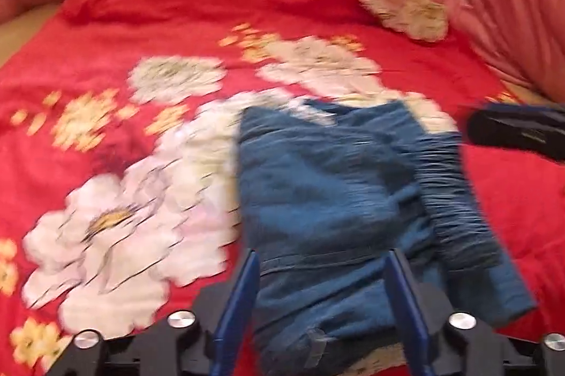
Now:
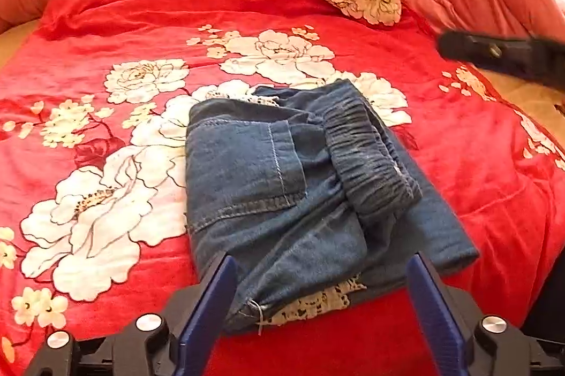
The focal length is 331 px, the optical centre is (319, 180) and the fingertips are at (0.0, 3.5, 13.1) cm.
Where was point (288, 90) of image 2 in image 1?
[339, 107]
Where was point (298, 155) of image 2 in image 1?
[380, 188]
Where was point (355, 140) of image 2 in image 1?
[450, 185]
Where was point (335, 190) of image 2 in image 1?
[424, 235]
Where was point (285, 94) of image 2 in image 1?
[339, 112]
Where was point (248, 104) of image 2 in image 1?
[308, 120]
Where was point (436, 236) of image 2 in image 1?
[503, 287]
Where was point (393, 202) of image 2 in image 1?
[488, 261]
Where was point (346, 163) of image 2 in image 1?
[439, 208]
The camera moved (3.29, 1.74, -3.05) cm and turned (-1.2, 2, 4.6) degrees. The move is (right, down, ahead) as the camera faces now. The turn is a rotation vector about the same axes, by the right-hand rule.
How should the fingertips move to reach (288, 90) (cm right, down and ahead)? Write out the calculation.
Same point in image 1: (339, 107)
Lens distortion: small
Without the rotation = (339, 107) rotated by (1.2, -2, -4.6) degrees = (321, 99)
Disparity in x = 321 − 288 = 33 px
Pixels from centre = 321 − 319 = 2 px
Depth = (focal length × move right − pixels from centre × move ahead) / disparity = (331 × 3.29 − 2 × (-3.05)) / 33 = (1088.99 − (-6.1)) / 33 = 1095.09 / 33 = 33.2 cm
Right of the camera ≈ -3.2 cm
Down from the camera ≈ -9.3 cm
From the fingertips = (right, down, depth) − fingertips = (-3.2, -9.3, 33.2) − (0.0, 3.5, 13.1) = (-3.2, -12.8, 20.1) cm
Between the fingers? no
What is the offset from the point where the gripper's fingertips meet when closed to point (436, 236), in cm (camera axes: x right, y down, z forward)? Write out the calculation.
Same point in image 1: (503, 287)
Lens distortion: too large to triangulate
Depth by eye ≈ 22.3 cm
Right of the camera ≈ 8.3 cm
Down from the camera ≈ 4.0 cm
From the fingertips = (right, down, depth) − fingertips = (8.3, 4.0, 22.3) − (0.0, 3.5, 13.1) = (8.3, 0.5, 9.2) cm
Between the fingers? no
